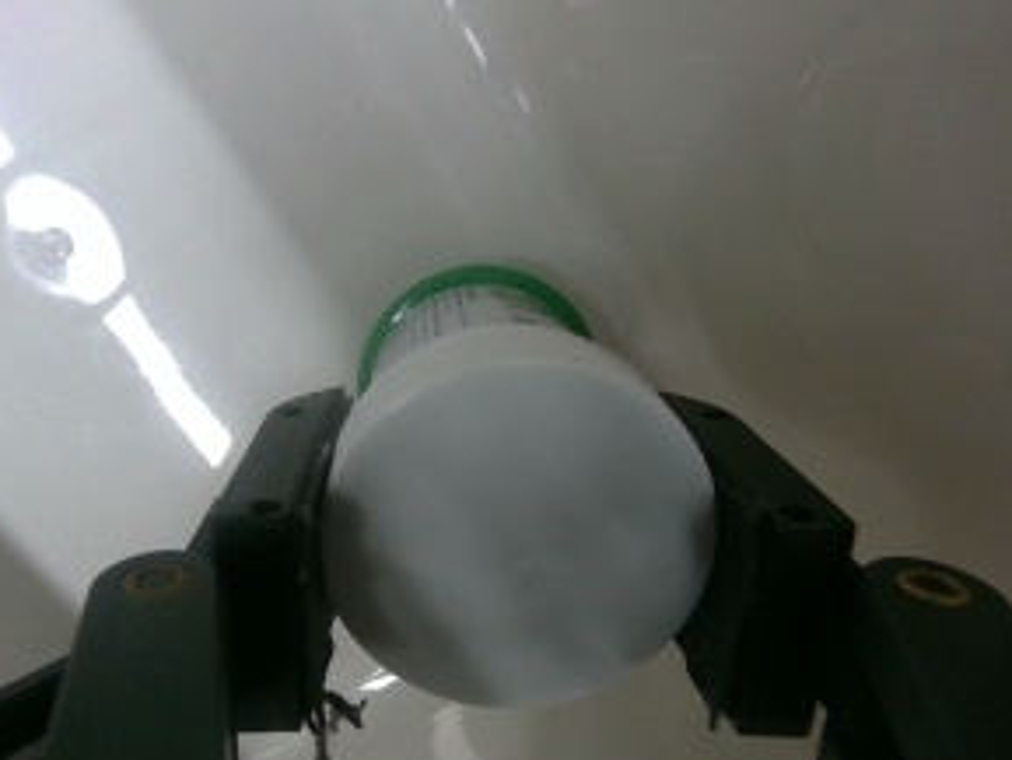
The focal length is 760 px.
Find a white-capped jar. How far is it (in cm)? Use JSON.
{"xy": [502, 509], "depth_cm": 7.9}
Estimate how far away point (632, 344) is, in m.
0.144
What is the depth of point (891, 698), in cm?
6.1
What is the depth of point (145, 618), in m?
0.065
